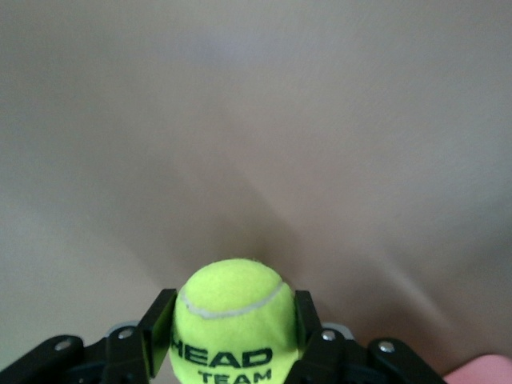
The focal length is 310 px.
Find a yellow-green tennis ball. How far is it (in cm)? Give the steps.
Pixel: (234, 320)
Opposite edges: (174, 321), (294, 321)
Apparent span = 294 − 174 = 120 px
Physical span ≈ 5.2 cm
Distance from the camera = focal length × physical span / apparent span = 310 × 5.2 / 120 = 13.4 cm
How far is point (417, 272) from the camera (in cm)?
16.6
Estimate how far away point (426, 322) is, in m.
0.171
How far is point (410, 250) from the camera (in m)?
0.165
